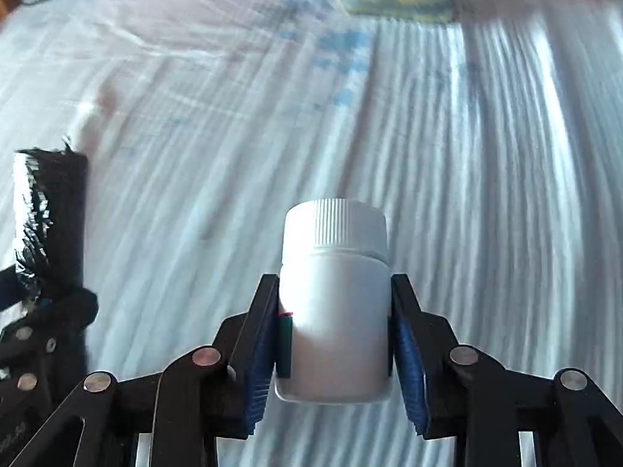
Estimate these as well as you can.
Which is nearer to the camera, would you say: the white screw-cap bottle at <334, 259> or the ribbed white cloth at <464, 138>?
That's the white screw-cap bottle.
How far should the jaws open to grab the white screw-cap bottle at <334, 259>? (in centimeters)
roughly 3.1 centimeters
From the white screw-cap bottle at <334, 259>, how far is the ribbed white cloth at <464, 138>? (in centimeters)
Close to 16.0 centimeters.
